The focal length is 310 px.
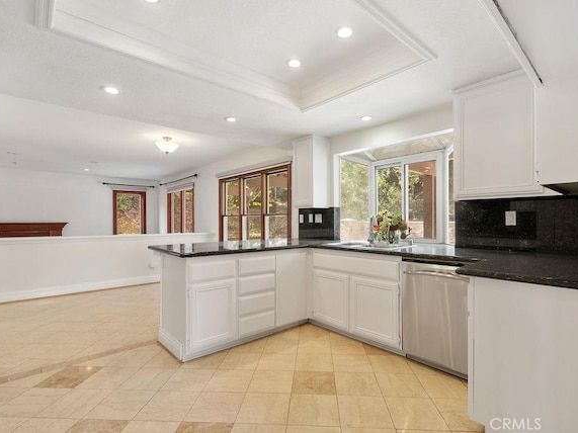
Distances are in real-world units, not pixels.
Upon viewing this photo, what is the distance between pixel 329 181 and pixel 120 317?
9.57 feet

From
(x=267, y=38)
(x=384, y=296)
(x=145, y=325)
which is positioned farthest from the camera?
(x=145, y=325)

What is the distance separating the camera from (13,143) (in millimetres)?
4967

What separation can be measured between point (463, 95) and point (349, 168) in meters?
1.76

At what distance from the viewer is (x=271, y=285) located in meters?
2.99

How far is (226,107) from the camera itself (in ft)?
9.33

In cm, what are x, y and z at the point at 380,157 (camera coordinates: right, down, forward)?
(114, -74, 385)

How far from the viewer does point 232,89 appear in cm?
245

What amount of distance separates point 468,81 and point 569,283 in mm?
1645

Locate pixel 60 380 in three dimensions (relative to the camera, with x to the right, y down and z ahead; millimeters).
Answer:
(-1572, 1132, 2192)

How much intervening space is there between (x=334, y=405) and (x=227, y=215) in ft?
15.1

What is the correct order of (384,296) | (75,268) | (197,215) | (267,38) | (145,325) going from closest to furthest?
(267,38) → (384,296) → (145,325) → (75,268) → (197,215)

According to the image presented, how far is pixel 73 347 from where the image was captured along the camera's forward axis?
109 inches

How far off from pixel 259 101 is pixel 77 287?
4212mm

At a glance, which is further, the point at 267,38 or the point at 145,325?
the point at 145,325

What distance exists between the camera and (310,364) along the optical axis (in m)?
2.37

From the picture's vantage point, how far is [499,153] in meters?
2.21

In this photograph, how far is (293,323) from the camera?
3.16 metres

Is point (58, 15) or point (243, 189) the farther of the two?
point (243, 189)

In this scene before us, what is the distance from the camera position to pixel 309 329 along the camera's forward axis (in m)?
3.14

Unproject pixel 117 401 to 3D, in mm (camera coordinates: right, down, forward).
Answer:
(-1044, 1130, 1936)

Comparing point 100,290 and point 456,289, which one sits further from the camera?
point 100,290

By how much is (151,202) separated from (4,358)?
21.9 ft
